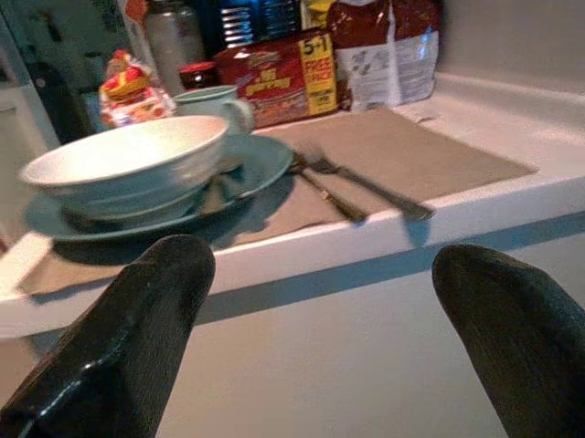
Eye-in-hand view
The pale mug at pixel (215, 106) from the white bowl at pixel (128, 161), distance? 13.6 centimetres
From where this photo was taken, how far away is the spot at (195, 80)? 58.8 centimetres
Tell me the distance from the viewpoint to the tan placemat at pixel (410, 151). 39.3 centimetres
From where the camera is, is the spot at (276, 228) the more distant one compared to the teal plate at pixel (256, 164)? nope
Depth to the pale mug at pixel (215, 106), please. 44.1 centimetres
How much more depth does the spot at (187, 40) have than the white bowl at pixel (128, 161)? 26.7 centimetres
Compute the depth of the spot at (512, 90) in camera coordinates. 45.0 centimetres
